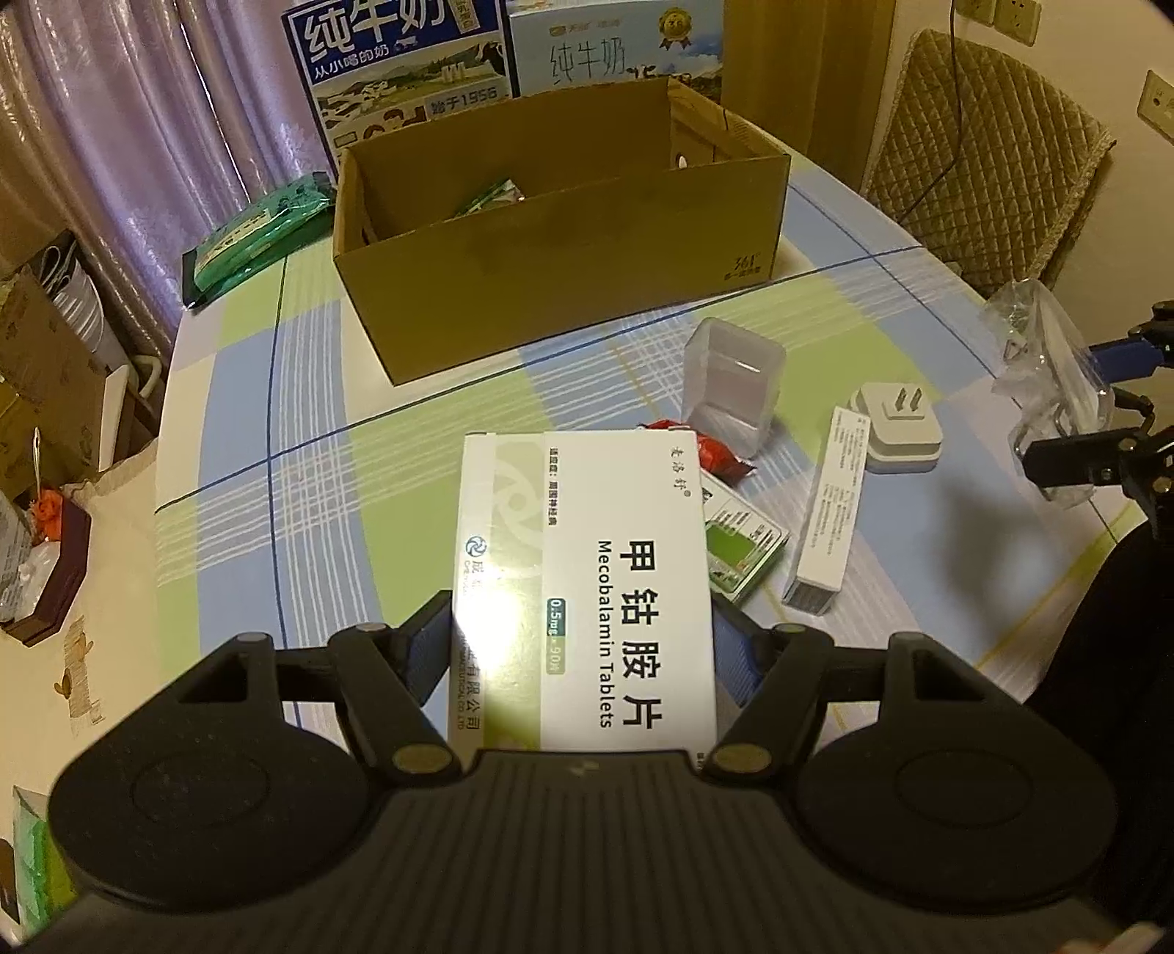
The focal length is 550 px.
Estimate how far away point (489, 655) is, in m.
0.12
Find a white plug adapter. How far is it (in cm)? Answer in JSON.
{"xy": [899, 426], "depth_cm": 32.3}
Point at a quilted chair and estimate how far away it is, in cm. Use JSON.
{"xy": [984, 155], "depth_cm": 61.6}
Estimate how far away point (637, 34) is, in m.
0.48
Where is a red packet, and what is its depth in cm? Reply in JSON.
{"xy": [716, 456], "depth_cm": 31.9}
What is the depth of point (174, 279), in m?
1.23
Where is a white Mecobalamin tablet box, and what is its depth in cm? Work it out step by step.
Location: (588, 580)
Edges: (454, 588), (710, 596)
Span in the image = √((710 - 454)² + (596 - 588)²) = 256 px
Actual span ≈ 6.0 cm
Distance from the camera = focal length · actual span / span in the image = 550 · 6.0 / 256 = 12.9 cm
